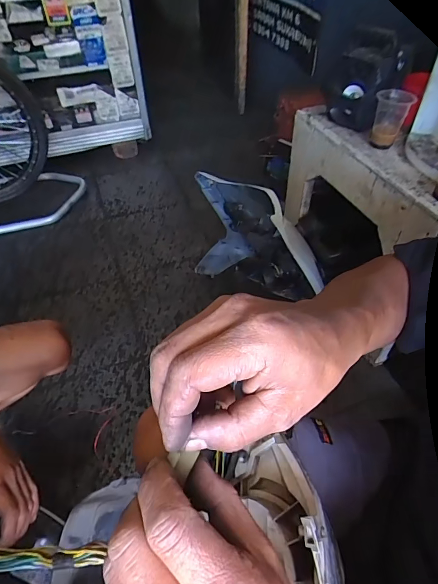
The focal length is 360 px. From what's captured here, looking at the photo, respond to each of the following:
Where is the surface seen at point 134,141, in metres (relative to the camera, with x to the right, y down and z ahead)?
(-0.343, -0.612, 1.478)

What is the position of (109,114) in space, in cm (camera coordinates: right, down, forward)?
(-41.9, -67.7, 138.7)

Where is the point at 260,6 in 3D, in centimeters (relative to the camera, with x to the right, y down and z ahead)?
(16.5, -114.8, 146.5)

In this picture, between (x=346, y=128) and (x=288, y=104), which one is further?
(x=288, y=104)

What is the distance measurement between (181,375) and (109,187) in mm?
1311

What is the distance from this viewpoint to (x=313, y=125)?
0.795 metres

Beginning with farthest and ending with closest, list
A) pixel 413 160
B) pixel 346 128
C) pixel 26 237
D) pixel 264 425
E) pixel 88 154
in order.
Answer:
pixel 88 154 > pixel 26 237 > pixel 346 128 > pixel 413 160 > pixel 264 425

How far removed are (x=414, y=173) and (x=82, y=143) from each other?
1.218 meters

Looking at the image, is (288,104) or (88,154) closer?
(288,104)

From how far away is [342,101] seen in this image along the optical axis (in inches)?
29.49

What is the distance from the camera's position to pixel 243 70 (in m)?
1.473

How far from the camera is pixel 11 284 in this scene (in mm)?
1040

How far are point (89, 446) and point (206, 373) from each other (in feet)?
2.368

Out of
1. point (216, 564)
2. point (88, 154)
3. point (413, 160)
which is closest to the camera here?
point (216, 564)

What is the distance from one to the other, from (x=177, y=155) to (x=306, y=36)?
2.009 ft

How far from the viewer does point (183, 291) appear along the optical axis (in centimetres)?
104.2

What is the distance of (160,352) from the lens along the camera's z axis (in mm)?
198

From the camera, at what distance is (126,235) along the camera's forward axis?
1.174 m

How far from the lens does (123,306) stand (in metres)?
0.994

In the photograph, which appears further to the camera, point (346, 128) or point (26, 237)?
point (26, 237)

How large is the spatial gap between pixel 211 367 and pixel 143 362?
746 millimetres

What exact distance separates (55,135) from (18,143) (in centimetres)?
20.8

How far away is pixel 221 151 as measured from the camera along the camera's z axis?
4.626 ft
